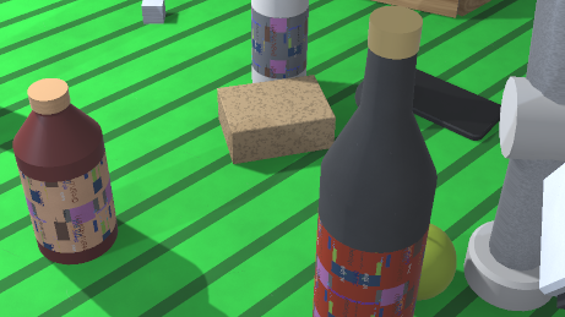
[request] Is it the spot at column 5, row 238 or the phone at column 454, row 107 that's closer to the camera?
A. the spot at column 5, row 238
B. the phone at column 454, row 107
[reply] A. the spot at column 5, row 238
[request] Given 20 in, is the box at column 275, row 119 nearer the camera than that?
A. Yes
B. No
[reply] B. No
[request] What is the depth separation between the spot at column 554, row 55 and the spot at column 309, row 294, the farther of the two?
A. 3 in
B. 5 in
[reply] B. 5 in
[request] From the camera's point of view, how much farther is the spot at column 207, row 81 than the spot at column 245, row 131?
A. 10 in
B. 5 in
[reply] B. 5 in
